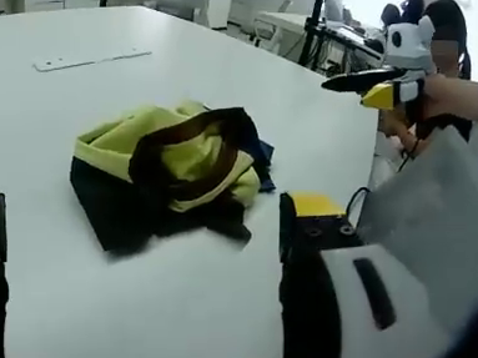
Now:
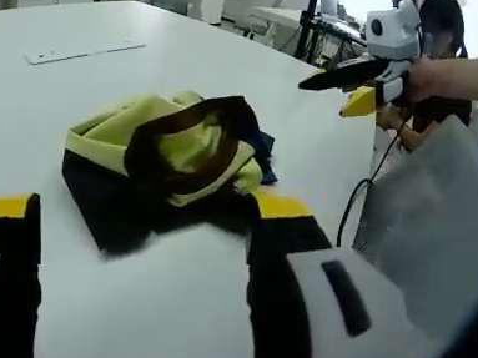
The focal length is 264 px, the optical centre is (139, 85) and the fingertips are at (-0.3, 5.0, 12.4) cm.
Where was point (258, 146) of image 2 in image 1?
[257, 155]
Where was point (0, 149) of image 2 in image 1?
[9, 154]
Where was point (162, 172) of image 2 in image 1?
[165, 180]
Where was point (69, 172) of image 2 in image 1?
[76, 178]
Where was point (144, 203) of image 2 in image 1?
[147, 208]
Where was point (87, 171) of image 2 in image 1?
[94, 178]
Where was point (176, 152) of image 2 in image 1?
[178, 161]
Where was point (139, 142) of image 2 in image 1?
[143, 151]
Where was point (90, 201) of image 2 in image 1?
[96, 206]
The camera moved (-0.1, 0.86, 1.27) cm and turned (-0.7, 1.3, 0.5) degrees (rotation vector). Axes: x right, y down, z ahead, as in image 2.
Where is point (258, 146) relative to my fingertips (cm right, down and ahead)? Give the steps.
Match in image 1: (257, 155)
Lens distortion: too large to triangulate
Depth ≈ 26.6 cm
Right of the camera ≈ 13.2 cm
Down from the camera ≈ 6.7 cm
Offset = (right, down, depth) - fingertips = (13.2, 6.7, 26.6) - (-0.3, 5.0, 12.4) = (13.5, 1.7, 14.2) cm
Between the fingers? no
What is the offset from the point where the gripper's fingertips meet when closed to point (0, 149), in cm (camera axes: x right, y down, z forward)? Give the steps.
Match in image 1: (9, 154)
Lens distortion: too large to triangulate
Depth ≈ 26.9 cm
Right of the camera ≈ -16.1 cm
Down from the camera ≈ 7.3 cm
Offset = (right, down, depth) - fingertips = (-16.1, 7.3, 26.9) - (-0.3, 5.0, 12.4) = (-15.8, 2.3, 14.5) cm
Between the fingers? no
